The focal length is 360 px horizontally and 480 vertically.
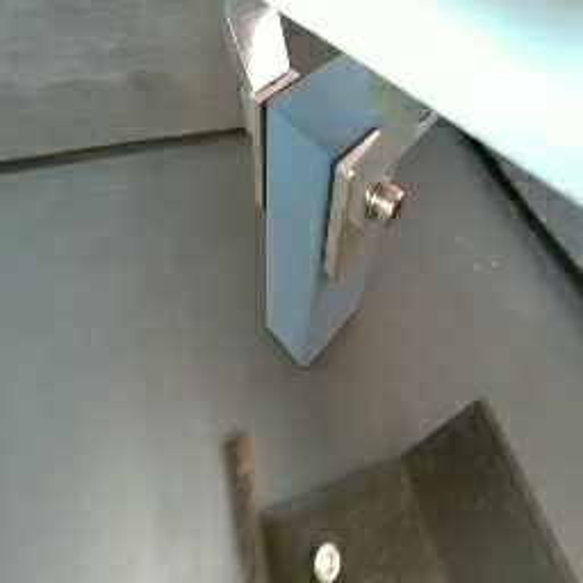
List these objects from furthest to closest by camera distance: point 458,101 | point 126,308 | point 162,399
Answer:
point 126,308, point 162,399, point 458,101

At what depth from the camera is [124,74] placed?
0.254 meters

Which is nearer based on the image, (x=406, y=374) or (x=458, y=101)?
(x=458, y=101)

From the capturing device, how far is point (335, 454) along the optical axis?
16.9 cm

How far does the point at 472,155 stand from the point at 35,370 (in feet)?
1.052

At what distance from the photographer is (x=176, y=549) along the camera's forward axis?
14.7 centimetres

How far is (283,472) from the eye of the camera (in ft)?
0.537

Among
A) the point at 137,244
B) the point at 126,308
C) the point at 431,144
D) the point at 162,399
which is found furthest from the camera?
the point at 431,144

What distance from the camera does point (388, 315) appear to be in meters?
0.209

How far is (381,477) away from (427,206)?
157mm

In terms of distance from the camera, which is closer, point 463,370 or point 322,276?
point 322,276

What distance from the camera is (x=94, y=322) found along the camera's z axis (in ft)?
0.646

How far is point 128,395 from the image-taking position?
178mm

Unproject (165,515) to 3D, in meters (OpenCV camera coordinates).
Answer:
(-0.052, 0.072, 0.153)

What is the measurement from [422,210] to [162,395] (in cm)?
19.4

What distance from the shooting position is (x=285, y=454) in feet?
0.551

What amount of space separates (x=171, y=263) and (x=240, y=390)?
0.079 meters

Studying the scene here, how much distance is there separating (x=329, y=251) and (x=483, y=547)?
0.337 feet

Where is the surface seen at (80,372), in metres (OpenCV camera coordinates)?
(-0.105, 0.030, 0.182)

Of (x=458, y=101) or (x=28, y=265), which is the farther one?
(x=28, y=265)

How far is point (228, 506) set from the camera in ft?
0.511

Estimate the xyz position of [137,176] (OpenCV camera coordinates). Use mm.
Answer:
(-106, -64, 256)

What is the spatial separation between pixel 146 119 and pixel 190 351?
149 mm
